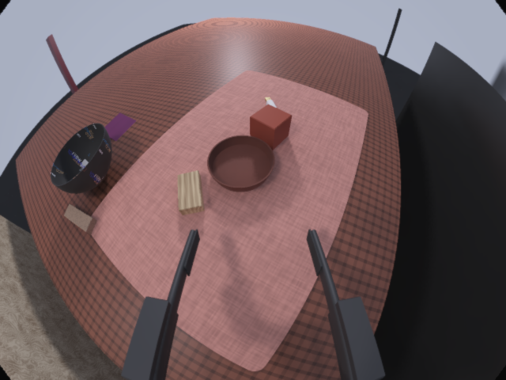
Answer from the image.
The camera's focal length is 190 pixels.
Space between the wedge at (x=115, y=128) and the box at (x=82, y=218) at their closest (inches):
5.3 inches
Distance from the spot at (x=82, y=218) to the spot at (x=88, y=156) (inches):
4.5 inches
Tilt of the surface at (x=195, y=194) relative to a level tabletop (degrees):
2°
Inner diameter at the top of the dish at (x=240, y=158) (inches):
3.0 inches
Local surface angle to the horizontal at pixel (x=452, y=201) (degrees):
90°
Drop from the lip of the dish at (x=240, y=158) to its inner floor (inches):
0.5 inches
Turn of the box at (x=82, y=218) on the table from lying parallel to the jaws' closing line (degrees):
15°
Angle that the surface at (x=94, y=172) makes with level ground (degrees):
77°
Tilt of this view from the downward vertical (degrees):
30°
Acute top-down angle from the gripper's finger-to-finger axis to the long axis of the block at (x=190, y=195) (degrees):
77°
